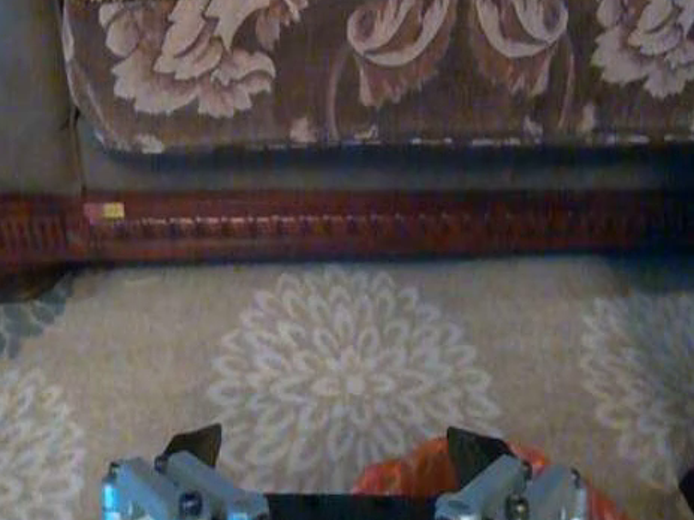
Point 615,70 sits 27 in from the camera.
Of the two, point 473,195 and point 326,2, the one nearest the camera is point 326,2.
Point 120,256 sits 29 in from the camera.
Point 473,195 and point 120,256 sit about 23 in from each other.
